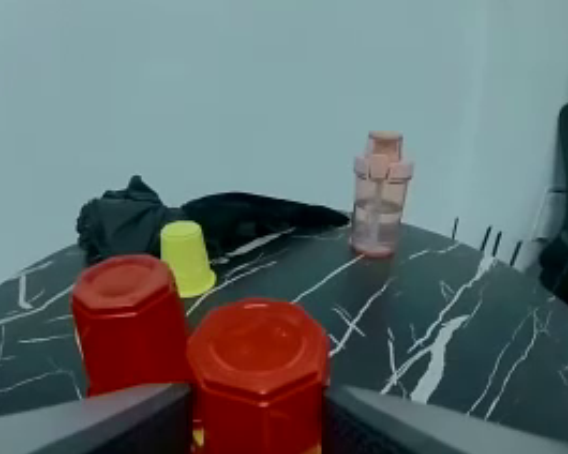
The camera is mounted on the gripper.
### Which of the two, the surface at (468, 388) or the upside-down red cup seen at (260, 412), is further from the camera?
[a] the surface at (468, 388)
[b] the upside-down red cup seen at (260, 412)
[a] the surface at (468, 388)

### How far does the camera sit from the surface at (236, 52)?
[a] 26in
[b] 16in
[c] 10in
[a] 26in

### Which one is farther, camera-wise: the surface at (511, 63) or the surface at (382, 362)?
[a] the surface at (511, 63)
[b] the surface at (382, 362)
[a] the surface at (511, 63)

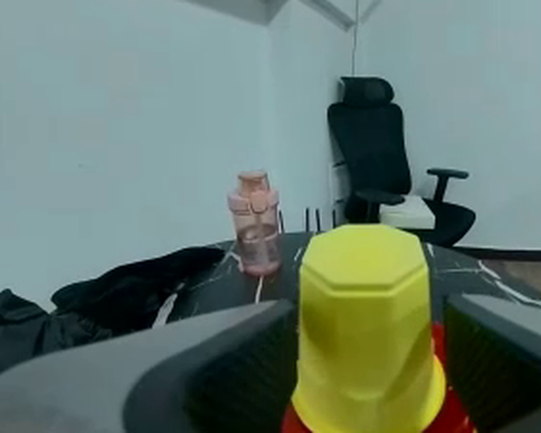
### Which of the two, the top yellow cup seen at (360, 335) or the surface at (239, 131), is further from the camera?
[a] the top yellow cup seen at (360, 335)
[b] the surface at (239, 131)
[b] the surface at (239, 131)

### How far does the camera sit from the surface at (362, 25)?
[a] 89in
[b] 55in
[b] 55in

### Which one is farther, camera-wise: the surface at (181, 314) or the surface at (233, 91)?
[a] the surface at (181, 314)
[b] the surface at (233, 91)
[b] the surface at (233, 91)

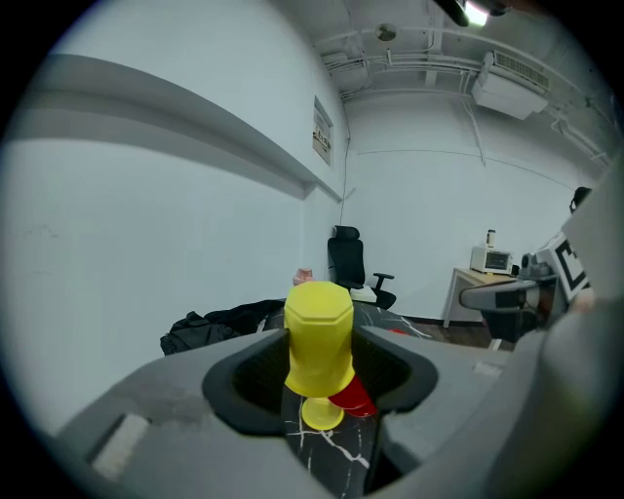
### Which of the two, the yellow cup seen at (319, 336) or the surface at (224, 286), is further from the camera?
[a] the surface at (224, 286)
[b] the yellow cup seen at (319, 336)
[a] the surface at (224, 286)

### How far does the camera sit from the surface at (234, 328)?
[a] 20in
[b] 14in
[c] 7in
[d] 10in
[b] 14in

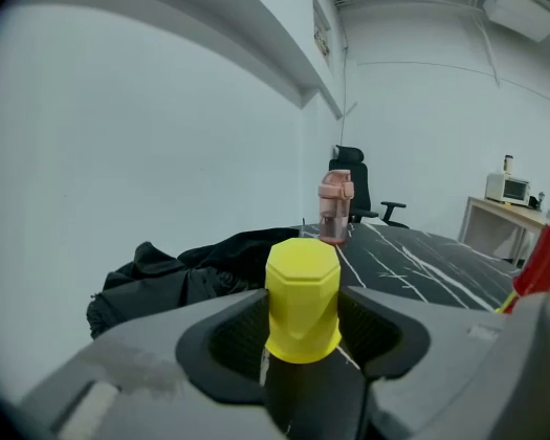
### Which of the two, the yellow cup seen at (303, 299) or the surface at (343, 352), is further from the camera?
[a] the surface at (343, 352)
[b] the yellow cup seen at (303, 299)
[a] the surface at (343, 352)

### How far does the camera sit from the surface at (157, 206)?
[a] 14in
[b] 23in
[a] 14in

